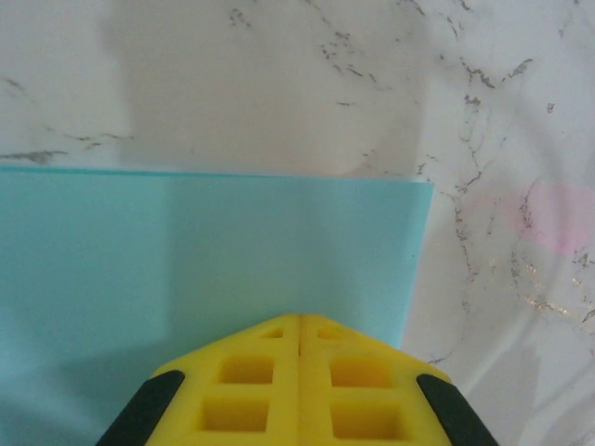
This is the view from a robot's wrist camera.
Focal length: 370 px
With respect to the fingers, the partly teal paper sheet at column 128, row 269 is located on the left.
